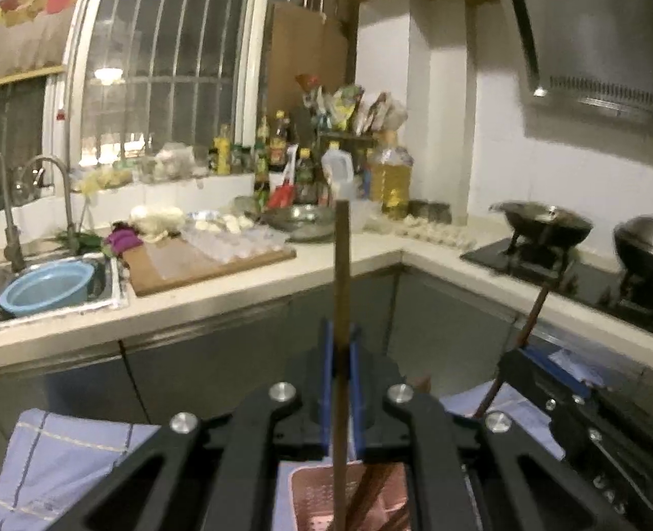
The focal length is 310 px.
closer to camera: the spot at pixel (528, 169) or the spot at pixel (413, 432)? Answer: The spot at pixel (413, 432)
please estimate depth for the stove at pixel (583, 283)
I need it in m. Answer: 0.643 meters
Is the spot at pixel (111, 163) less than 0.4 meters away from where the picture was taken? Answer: No
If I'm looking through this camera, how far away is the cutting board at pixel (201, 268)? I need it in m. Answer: 0.635 meters
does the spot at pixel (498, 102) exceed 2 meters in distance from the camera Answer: No
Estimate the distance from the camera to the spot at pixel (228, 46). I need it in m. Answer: 1.070 meters
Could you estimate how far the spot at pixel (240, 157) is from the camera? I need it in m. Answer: 1.080 meters
